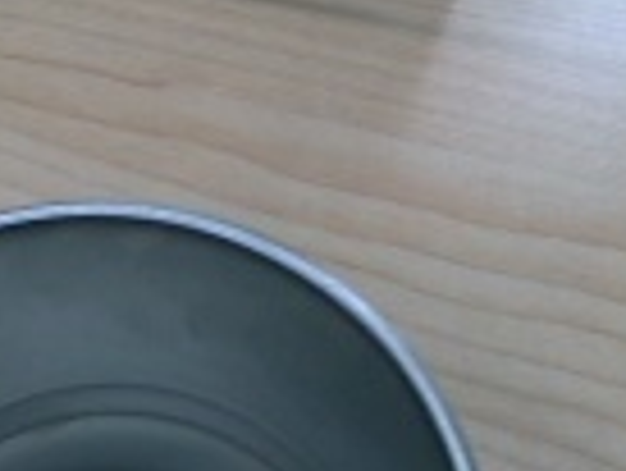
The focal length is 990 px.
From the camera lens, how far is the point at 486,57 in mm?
255

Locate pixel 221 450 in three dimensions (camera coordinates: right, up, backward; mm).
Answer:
(-13, -31, -143)

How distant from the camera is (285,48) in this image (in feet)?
0.828

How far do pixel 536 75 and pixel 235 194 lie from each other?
81mm

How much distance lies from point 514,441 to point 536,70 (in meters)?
0.099

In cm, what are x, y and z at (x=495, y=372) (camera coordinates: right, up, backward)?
(3.4, -2.7, -20.2)

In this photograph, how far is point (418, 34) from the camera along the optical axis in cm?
25.8

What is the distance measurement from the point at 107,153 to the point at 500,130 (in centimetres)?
9.1

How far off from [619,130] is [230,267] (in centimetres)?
14.9

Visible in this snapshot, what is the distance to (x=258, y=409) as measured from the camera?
13.5 cm

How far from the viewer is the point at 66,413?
0.452ft

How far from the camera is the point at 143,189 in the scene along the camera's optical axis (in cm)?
22.2

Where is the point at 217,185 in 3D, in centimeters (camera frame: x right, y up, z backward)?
(-2.2, 1.1, -22.5)

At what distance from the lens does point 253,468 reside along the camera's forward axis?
0.143 m

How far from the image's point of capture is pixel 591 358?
0.206m

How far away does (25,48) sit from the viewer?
9.72 inches
